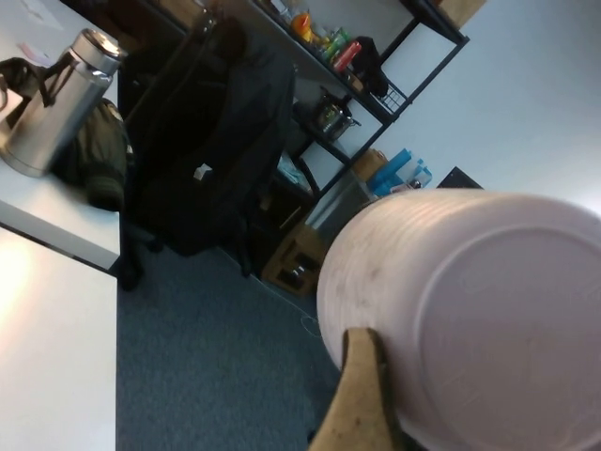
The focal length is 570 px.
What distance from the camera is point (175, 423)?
1644 mm

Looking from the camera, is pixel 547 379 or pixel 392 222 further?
pixel 392 222

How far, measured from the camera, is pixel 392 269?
116mm

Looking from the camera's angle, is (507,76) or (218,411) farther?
(507,76)

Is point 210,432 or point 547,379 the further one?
point 210,432

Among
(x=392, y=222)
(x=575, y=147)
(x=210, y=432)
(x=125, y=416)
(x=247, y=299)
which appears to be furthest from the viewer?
(x=575, y=147)

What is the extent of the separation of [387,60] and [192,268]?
1277mm

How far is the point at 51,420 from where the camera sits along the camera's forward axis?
579 mm

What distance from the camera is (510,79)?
2.819 metres

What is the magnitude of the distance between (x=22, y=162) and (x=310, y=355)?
1870mm

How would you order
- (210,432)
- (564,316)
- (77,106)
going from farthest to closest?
(210,432) > (77,106) > (564,316)

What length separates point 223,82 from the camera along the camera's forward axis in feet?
4.844

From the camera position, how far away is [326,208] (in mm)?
2817

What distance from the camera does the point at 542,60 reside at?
109.79 inches

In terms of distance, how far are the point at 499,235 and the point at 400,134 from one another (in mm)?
2864

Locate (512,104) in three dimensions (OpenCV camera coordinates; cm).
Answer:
(107.8, -64.5, 286.4)

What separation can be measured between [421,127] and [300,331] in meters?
1.194

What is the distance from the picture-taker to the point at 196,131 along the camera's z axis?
154.2 centimetres

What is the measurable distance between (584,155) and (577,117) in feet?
0.640

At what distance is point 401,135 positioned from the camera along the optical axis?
289.1 centimetres

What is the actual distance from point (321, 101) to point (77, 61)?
1875 mm

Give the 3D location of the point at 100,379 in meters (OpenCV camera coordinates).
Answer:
(-0.231, 0.172, 0.671)

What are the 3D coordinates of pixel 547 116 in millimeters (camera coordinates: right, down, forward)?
(1262, -585, 2876)
